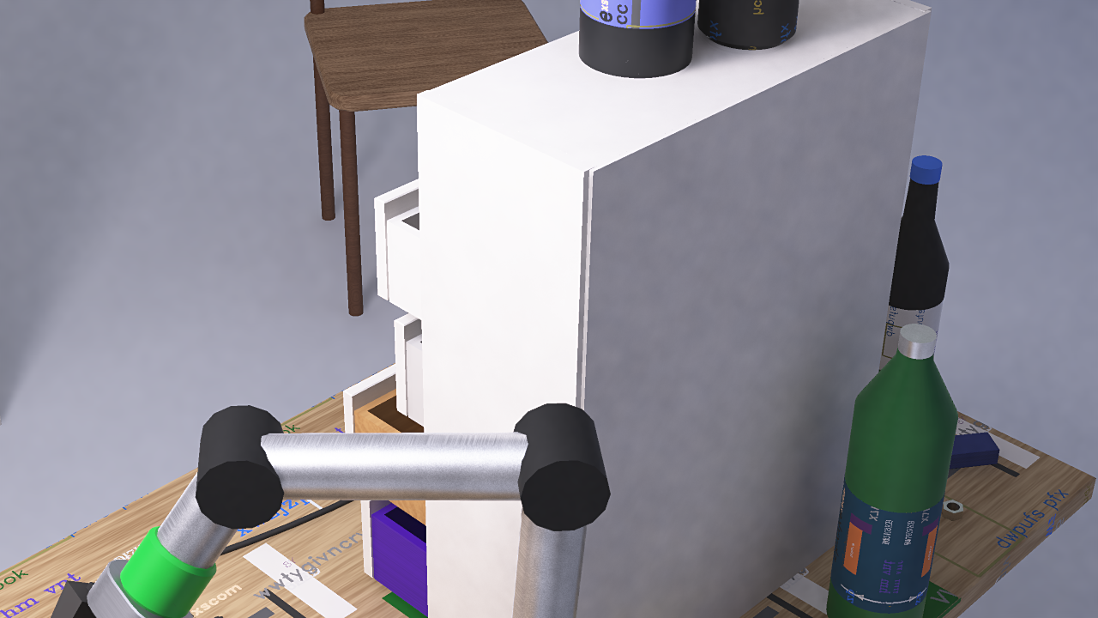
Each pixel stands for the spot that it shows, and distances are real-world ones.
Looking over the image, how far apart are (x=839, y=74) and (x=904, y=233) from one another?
1.438 ft

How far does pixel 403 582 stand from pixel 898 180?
573 millimetres

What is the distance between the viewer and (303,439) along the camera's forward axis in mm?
1151

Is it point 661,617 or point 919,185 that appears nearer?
point 661,617

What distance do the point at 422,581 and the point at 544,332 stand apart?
0.388m

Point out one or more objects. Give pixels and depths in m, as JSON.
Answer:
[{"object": "block", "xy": [974, 451], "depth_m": 1.808}]

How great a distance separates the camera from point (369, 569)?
1.631 metres

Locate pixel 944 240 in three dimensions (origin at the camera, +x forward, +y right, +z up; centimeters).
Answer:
(362.6, 82.2, 14.2)

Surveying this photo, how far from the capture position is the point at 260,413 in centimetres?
118.1

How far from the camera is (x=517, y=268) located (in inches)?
50.17

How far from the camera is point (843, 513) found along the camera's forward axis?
1.551 m

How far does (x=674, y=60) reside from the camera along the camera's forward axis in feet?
4.321

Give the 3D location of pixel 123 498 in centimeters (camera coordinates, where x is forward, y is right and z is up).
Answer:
(285.3, -69.6, -30.9)

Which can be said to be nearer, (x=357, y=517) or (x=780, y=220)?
(x=780, y=220)

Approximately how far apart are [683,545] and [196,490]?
0.490 m

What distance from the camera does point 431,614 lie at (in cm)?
154.7

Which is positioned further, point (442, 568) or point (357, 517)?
point (357, 517)

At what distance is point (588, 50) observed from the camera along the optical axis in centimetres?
132.5
